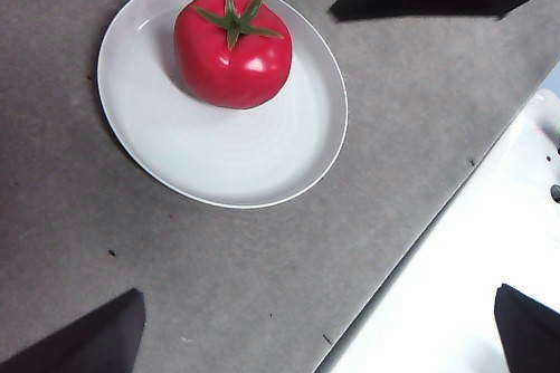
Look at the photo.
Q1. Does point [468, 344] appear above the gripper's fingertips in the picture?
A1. No.

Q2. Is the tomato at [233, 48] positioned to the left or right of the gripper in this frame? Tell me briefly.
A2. Hmm, left.

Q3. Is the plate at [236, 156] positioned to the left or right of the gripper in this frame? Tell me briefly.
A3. Hmm, left.

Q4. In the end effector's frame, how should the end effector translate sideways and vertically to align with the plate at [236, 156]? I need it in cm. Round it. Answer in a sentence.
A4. Move the gripper 6 cm left and 5 cm down.

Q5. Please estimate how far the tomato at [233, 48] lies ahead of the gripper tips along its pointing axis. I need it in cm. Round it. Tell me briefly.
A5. 24 cm forward.

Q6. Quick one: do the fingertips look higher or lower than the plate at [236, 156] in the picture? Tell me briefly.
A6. The fingertips are lower in the picture.

